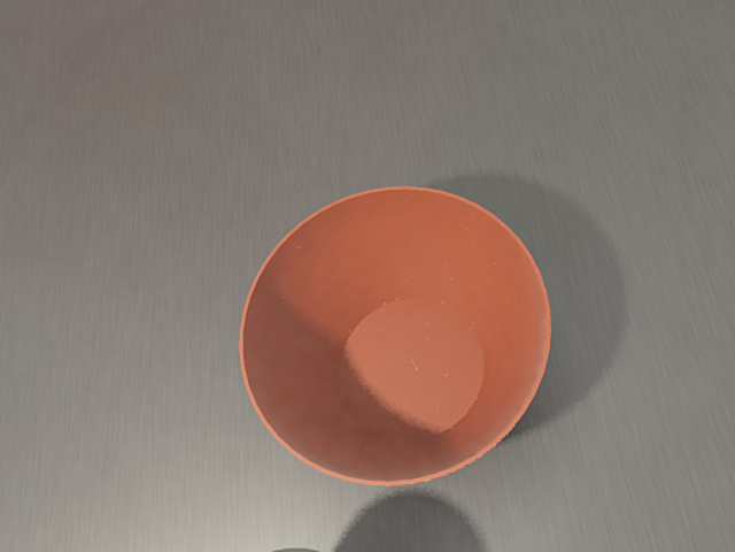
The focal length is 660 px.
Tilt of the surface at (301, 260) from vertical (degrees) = 16
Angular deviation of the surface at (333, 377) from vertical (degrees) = 34
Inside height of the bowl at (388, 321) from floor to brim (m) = 0.079
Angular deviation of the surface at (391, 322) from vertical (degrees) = 90
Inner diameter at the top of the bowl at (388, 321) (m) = 0.156
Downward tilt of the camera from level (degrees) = 63
